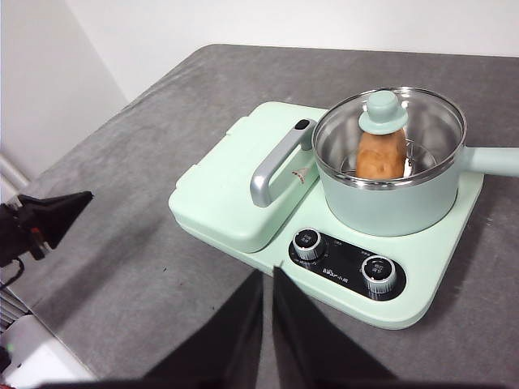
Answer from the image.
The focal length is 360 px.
Which way would you flick the orange-brown potato, left or right from the camera's view, to widen its gap to the lid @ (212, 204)? right
From the camera, which is not to the right of the other, the green knob or the lid? the lid
